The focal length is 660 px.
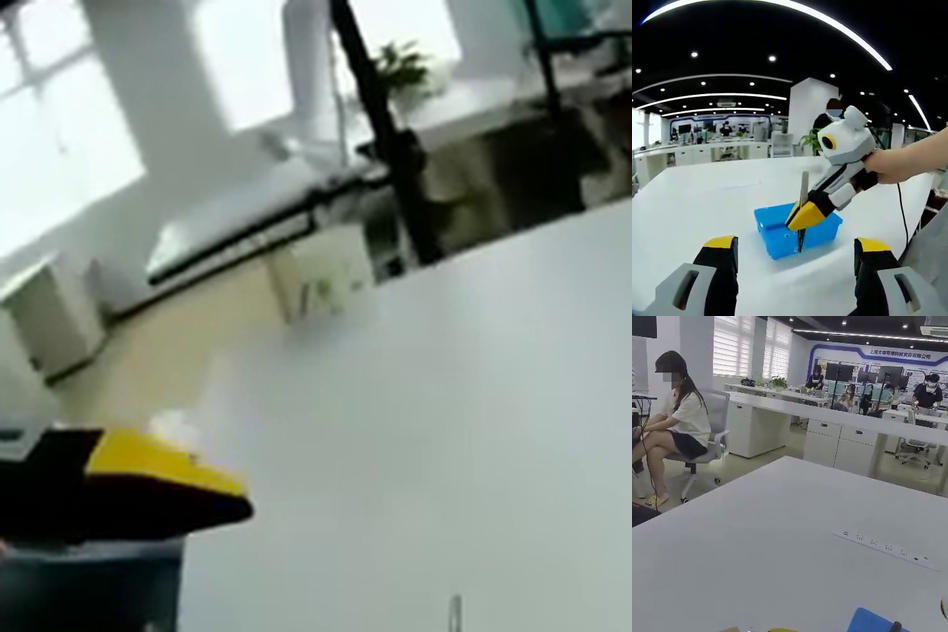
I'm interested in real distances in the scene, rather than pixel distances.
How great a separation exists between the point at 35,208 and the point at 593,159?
12.020 feet

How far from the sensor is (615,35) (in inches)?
60.50

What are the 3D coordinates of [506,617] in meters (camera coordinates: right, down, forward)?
(0.076, 0.124, 0.240)

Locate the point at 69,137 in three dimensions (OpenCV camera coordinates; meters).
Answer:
(-1.705, -1.252, 4.160)

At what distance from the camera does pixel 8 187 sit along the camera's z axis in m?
4.23

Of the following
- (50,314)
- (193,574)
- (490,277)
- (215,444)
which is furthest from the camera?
(50,314)

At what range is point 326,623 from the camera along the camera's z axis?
0.28 m

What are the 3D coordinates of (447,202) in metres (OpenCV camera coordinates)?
(0.564, -0.509, 2.834)

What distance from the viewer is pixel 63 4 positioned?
3.86 metres

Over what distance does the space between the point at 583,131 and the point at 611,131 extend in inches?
4.29

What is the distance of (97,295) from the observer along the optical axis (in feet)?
14.75

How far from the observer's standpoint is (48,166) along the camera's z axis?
4.21 meters

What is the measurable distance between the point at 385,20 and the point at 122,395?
280.2cm

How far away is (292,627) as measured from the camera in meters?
0.29

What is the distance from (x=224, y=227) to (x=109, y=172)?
3880 millimetres

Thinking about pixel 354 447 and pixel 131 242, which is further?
pixel 131 242

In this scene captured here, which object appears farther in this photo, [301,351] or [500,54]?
[500,54]

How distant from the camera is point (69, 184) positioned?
425.0cm

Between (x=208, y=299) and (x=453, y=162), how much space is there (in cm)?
191.2

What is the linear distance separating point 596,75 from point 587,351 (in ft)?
6.24

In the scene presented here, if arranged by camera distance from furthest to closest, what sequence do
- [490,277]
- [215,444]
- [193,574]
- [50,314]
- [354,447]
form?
[50,314] → [490,277] → [215,444] → [354,447] → [193,574]

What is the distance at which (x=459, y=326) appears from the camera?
0.51 metres
